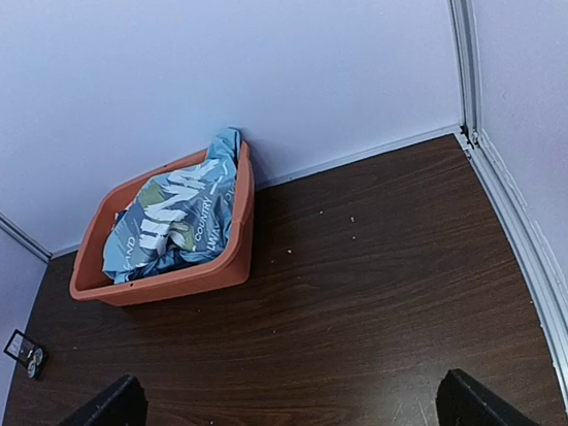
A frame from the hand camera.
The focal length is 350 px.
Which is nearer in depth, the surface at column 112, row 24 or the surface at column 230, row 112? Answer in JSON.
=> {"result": "surface at column 112, row 24"}
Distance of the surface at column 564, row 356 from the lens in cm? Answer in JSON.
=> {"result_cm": 29.0}
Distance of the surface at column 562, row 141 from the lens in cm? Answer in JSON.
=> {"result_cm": 29.2}
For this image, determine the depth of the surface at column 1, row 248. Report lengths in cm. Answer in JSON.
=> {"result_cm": 78.1}
